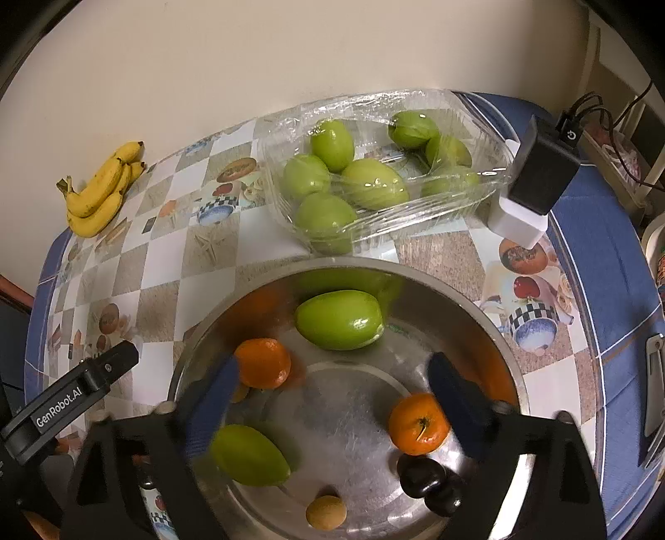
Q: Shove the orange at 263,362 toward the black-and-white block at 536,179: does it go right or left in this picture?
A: right
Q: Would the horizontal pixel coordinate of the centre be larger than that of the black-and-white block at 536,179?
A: no
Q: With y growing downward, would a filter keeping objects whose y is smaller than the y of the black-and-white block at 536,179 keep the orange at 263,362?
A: no
